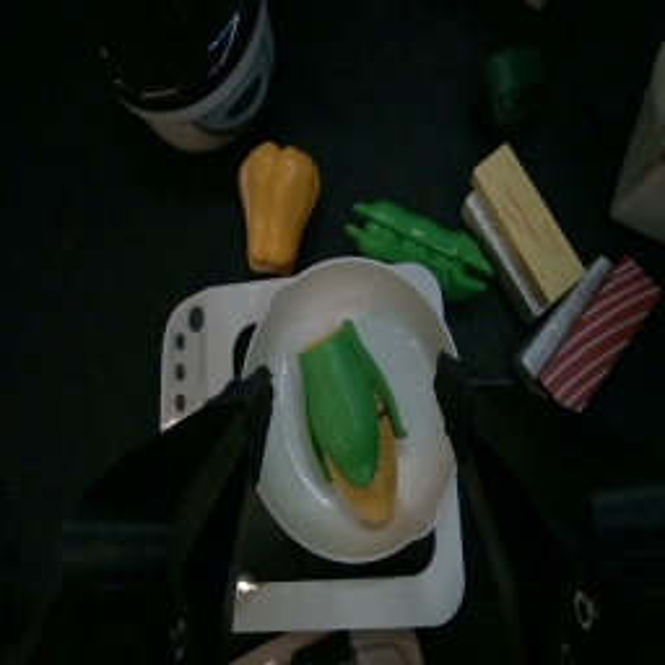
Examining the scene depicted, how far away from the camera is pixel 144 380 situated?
307 mm

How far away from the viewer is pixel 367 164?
12.33 inches

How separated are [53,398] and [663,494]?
0.37m

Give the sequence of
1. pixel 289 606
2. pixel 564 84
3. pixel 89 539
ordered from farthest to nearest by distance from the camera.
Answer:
pixel 564 84 → pixel 289 606 → pixel 89 539

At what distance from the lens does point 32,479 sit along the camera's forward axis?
0.31 m

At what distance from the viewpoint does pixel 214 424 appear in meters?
0.10

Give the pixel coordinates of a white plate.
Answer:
(429, 326)

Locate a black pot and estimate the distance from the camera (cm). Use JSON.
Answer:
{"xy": [193, 66], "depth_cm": 25.4}

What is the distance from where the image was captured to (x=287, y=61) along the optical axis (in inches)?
13.36

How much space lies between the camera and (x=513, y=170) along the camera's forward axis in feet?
0.88

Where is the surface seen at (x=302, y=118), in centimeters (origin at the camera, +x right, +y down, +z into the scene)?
(-2.4, -13.0, 32.8)

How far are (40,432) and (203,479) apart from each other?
0.30 metres

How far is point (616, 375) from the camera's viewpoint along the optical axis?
0.26 m

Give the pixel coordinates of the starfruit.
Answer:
(351, 416)

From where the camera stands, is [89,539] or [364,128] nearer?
[89,539]

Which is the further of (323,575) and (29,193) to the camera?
(29,193)

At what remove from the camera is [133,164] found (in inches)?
13.49

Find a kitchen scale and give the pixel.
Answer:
(188, 351)

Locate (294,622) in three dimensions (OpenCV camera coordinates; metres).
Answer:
(-0.020, 0.116, 0.217)

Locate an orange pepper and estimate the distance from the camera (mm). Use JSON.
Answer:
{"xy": [279, 203], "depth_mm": 279}

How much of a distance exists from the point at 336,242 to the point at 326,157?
55 millimetres

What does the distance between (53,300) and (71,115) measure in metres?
0.13
